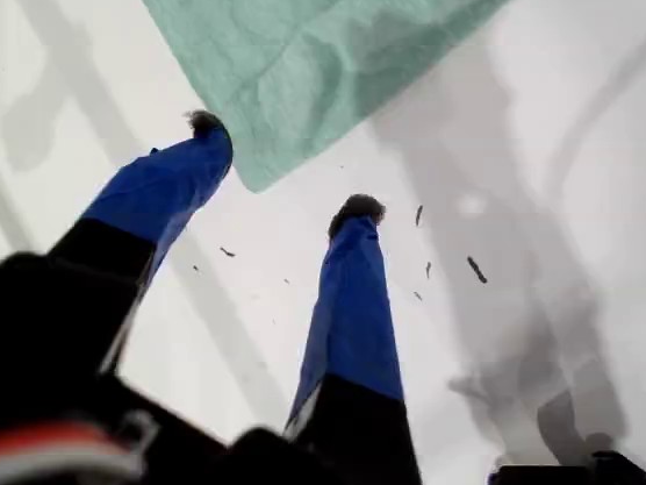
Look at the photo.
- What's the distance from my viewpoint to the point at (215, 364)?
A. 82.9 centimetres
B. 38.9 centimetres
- B. 38.9 centimetres
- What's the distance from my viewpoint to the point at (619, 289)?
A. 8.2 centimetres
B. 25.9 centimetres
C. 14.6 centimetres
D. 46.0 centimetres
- B. 25.9 centimetres
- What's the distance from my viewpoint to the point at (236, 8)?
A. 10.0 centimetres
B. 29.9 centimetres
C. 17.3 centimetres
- B. 29.9 centimetres
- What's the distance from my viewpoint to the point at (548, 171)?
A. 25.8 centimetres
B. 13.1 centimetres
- A. 25.8 centimetres
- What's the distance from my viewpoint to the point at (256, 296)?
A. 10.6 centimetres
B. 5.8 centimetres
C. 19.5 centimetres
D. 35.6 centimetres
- D. 35.6 centimetres
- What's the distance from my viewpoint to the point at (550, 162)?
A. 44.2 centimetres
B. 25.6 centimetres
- B. 25.6 centimetres
